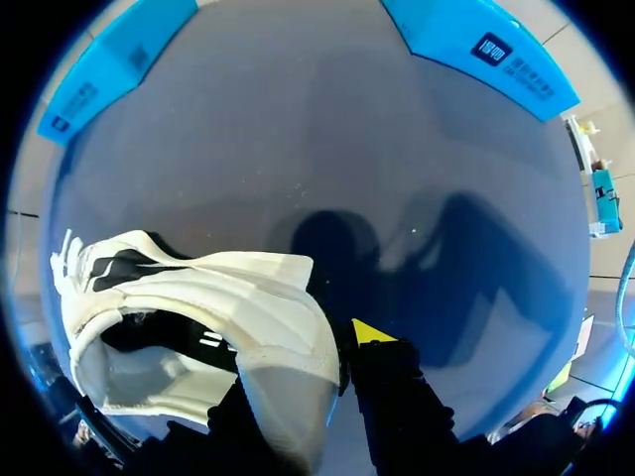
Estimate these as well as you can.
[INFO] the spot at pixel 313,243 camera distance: 161 mm
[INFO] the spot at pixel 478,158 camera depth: 180 mm
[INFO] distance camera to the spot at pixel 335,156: 164 mm
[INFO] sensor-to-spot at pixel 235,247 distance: 154 mm
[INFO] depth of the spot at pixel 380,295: 165 mm
